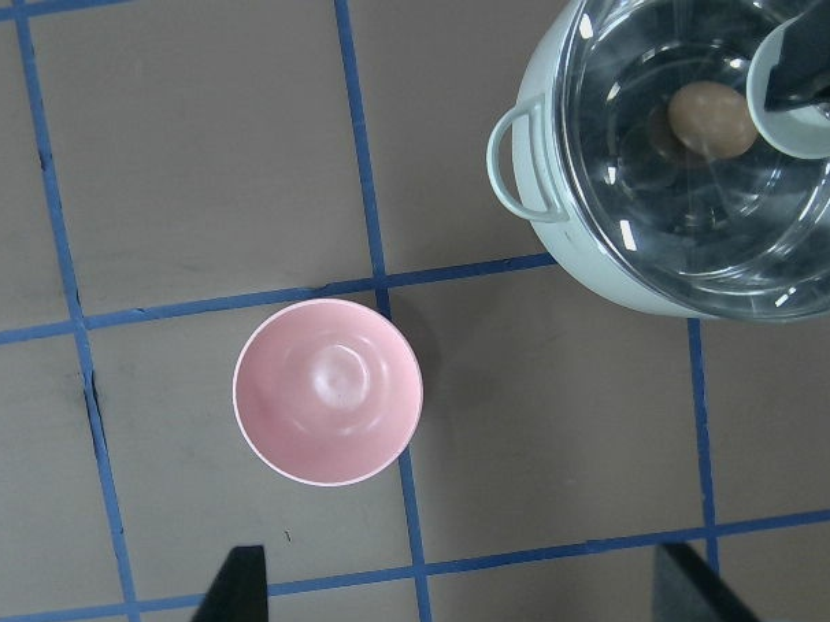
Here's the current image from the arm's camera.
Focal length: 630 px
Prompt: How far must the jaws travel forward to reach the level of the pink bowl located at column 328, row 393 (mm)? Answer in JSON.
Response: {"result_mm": 335}

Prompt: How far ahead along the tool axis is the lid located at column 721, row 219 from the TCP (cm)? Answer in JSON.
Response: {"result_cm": 28.5}

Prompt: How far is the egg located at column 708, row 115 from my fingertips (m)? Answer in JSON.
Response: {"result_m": 0.372}

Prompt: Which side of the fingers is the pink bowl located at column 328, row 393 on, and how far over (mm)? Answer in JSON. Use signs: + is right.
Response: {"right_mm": -74}

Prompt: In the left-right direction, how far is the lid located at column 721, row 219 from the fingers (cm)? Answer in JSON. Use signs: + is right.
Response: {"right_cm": 20.3}

